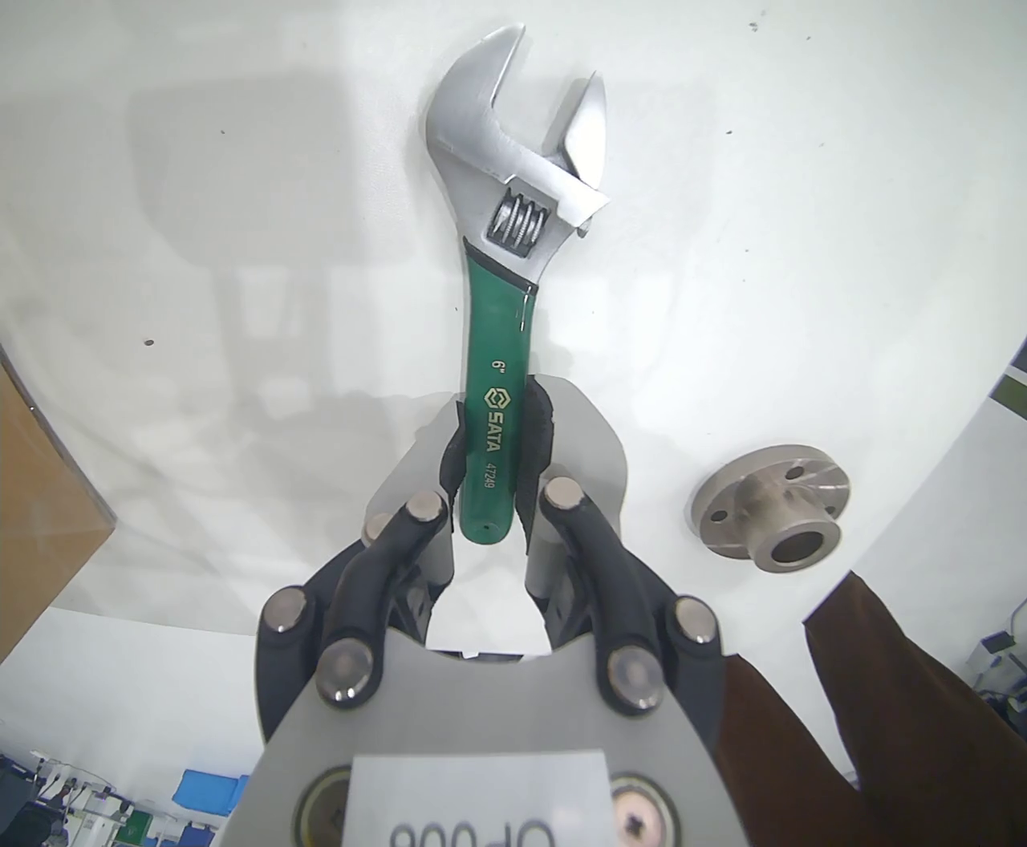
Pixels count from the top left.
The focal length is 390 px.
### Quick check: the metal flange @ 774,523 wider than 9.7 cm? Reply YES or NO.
NO.

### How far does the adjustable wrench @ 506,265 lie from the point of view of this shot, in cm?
It's 9.0 cm away.

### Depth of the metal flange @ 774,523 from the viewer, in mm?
Depth: 125 mm.

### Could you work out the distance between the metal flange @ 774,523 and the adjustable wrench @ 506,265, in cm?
Somewhere around 12.3 cm.

